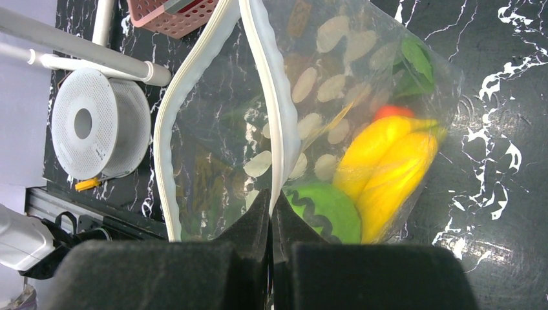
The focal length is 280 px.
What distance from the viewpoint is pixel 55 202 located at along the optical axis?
65.7 cm

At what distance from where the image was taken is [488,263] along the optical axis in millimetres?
287

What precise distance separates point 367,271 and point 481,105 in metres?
0.337

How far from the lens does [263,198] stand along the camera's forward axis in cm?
12.7

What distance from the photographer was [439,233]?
30.6 cm

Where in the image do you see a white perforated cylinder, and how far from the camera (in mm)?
[97,126], 471 mm

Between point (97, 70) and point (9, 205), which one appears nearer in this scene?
point (97, 70)

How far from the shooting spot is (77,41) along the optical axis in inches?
13.38

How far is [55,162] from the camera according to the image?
2.151ft

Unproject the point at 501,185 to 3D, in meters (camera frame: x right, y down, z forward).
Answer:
(0.232, 0.028, 0.282)

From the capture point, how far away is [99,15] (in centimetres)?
52.7

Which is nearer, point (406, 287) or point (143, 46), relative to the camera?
point (406, 287)

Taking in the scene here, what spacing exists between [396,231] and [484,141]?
13.4cm

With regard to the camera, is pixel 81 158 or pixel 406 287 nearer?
pixel 406 287

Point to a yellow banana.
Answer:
(388, 168)

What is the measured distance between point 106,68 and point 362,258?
59.5cm

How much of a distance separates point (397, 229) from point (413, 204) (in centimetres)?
3.5

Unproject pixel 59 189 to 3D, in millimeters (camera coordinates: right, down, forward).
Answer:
(-505, 74, 652)

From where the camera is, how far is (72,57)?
0.619 meters
